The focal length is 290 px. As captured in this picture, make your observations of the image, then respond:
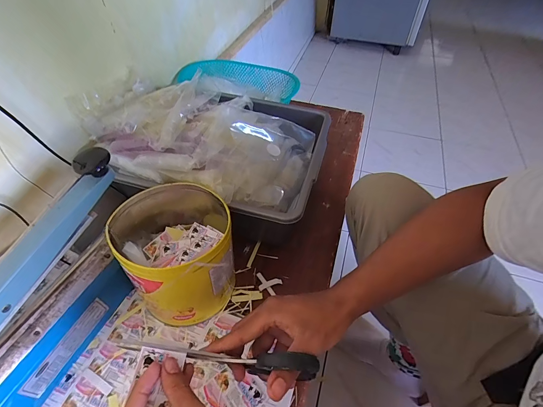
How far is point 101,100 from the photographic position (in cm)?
54.6

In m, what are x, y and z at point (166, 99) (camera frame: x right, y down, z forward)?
(-0.191, -0.190, 0.531)

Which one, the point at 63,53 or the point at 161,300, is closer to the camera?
the point at 161,300

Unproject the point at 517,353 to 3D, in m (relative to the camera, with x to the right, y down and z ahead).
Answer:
(0.329, 0.201, 0.390)

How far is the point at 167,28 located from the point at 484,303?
2.722 ft

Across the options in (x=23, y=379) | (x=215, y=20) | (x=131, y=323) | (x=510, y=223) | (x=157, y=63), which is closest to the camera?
(x=510, y=223)

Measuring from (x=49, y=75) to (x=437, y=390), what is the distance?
2.543 feet

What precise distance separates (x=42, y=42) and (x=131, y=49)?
7.65 inches

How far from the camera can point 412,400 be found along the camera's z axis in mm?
611

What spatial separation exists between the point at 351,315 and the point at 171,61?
2.340ft

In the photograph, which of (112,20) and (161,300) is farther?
(112,20)

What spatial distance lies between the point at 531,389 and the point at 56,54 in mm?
795

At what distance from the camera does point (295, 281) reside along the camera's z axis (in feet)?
1.61

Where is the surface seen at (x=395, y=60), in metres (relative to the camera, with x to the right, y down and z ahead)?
(0.728, -0.842, 1.715)

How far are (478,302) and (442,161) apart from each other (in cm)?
112.1

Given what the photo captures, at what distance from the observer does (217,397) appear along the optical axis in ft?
1.24

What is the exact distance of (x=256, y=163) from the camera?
47.6cm

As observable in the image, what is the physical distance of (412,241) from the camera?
1.164 ft

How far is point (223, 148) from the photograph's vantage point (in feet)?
1.45

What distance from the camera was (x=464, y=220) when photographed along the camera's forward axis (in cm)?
35.2

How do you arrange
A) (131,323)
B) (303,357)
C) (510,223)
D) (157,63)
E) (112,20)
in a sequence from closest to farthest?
(303,357) < (510,223) < (131,323) < (112,20) < (157,63)

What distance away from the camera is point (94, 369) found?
397 millimetres

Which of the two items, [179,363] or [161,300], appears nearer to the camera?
[179,363]
